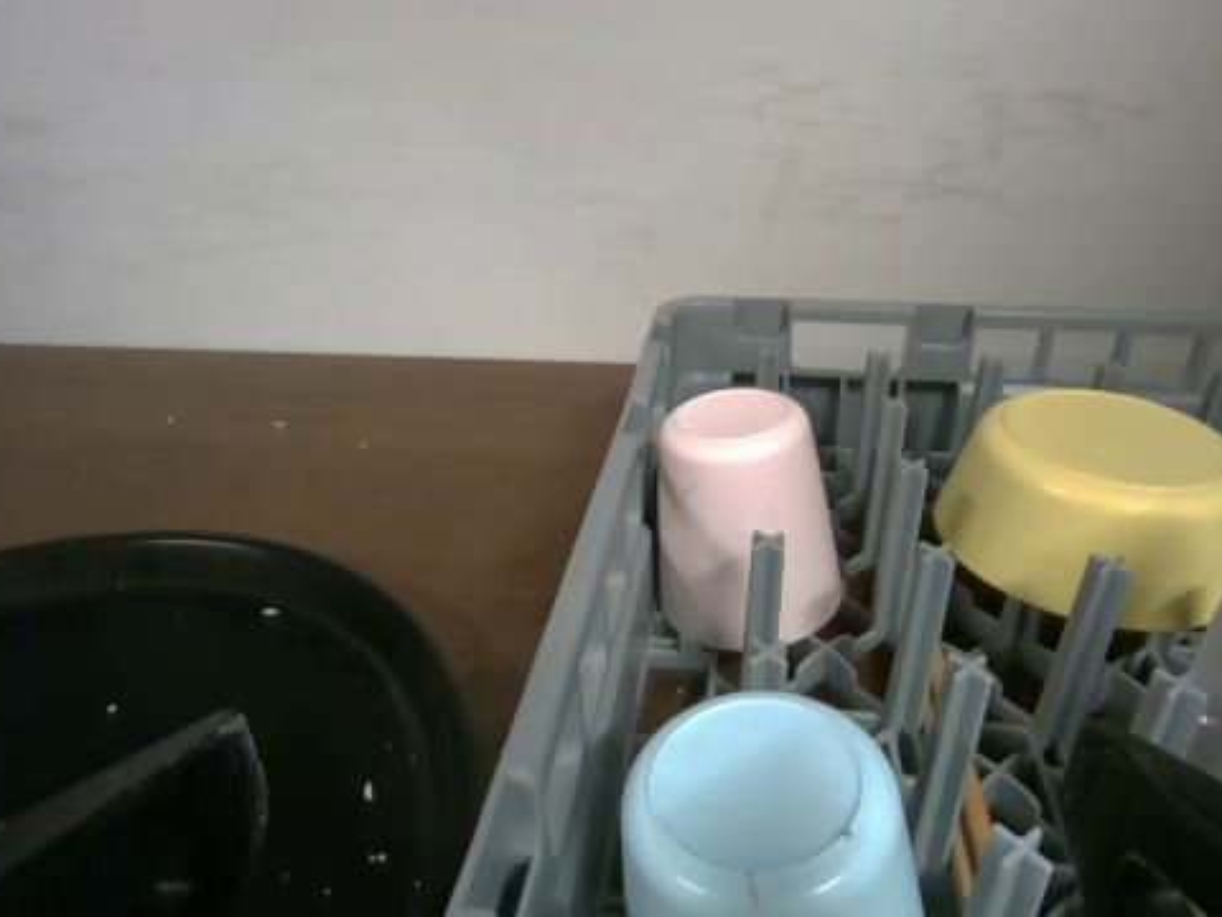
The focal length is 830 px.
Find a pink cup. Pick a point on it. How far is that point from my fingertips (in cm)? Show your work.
Where the fingertips would meet: at (647, 760), depth: about 9.5 cm
Pink cup: at (739, 467), depth: about 29.8 cm
Ahead = object depth - fingertip depth = 29.8 - 9.5 = 20.3 cm
Right of the fingertips: about 3.3 cm
Down from the fingertips: about -3.1 cm
Straight-line distance = sqrt(ahead^2 + right^2 + down^2) = sqrt(20.3^2 + 3.3^2 + (-3.1)^2) = 20.8 cm
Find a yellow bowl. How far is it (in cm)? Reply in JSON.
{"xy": [1095, 472], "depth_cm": 29.4}
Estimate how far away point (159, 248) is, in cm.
63.5
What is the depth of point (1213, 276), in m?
0.560
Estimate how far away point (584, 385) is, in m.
0.603
